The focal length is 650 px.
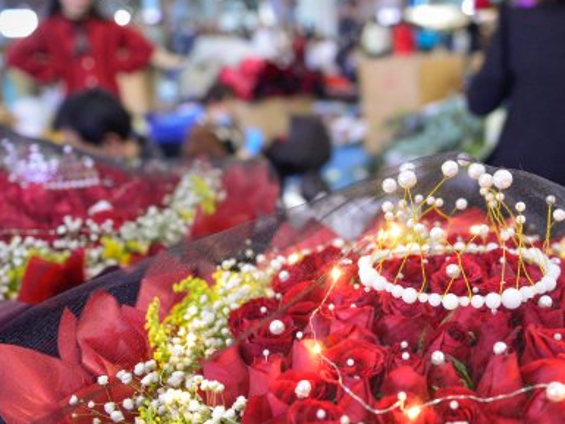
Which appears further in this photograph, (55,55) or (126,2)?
(126,2)

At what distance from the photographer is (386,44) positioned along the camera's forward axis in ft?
21.6

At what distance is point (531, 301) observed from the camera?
0.73 meters

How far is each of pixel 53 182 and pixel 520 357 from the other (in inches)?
45.7

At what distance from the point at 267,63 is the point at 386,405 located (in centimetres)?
427

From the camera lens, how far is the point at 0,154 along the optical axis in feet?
5.47

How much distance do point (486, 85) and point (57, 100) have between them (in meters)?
2.99

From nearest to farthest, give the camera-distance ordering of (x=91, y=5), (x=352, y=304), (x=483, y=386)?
(x=483, y=386)
(x=352, y=304)
(x=91, y=5)

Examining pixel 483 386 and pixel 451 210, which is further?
pixel 451 210

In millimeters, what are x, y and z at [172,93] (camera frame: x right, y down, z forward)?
(-1207, -1315, 7327)

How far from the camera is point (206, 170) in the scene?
1.68 m

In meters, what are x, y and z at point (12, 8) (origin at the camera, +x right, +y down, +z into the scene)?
(-6.54, -4.97, 16.50)

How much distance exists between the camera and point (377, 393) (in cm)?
65

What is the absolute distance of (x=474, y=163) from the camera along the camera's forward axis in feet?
2.46

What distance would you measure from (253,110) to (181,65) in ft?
2.19

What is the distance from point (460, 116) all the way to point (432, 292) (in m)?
3.20

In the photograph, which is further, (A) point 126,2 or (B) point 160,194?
(A) point 126,2

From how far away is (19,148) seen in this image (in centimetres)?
163

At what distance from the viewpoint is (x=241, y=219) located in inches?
52.1

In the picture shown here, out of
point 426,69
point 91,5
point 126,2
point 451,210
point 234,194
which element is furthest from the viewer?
point 126,2

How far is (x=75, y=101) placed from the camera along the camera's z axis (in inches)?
91.6

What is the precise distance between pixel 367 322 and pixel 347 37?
912cm

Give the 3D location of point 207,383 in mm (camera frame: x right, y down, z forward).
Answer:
(-81, 187, 713)
